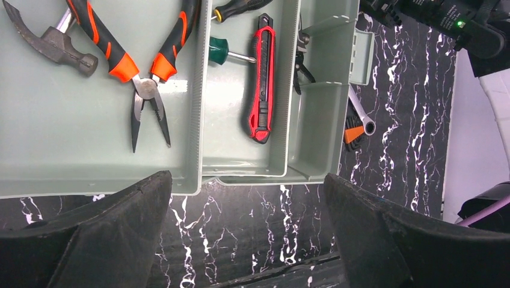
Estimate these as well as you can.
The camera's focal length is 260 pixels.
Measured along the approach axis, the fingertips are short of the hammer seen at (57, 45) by 10.0 centimetres.
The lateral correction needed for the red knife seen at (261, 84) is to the right.
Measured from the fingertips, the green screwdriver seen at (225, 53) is 18.8 centimetres away.
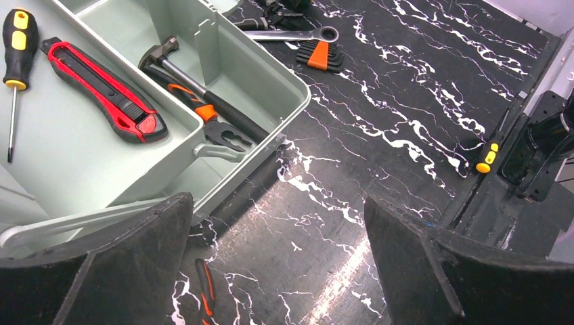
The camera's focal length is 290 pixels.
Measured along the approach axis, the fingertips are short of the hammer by 26.6 centimetres.
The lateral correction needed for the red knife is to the left.
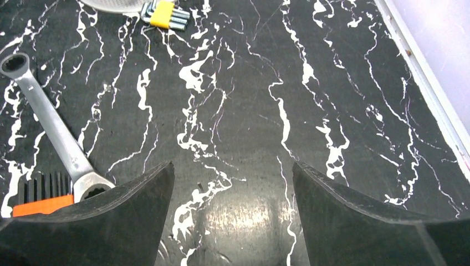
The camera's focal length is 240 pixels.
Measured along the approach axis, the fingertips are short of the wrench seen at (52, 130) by 7.4 centimetres.
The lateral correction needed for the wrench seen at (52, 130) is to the left.
